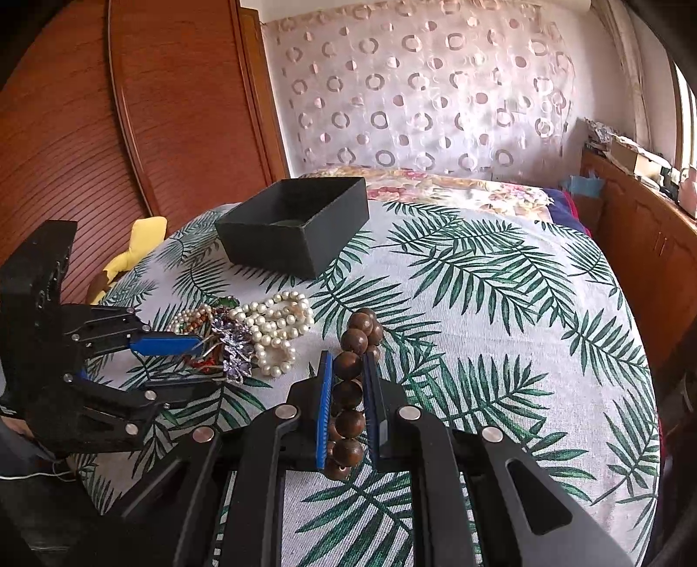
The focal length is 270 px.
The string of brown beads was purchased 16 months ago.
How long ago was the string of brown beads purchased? 16 months ago
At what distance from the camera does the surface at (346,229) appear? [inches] 10.8in, roughly.
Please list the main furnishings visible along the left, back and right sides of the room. Wooden wardrobe, curtain, wooden cabinet
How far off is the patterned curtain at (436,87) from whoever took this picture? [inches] The depth is 55.3in.
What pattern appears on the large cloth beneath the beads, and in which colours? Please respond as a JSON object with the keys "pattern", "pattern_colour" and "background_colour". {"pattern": "leaves", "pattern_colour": "green", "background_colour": "white"}
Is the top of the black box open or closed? Open
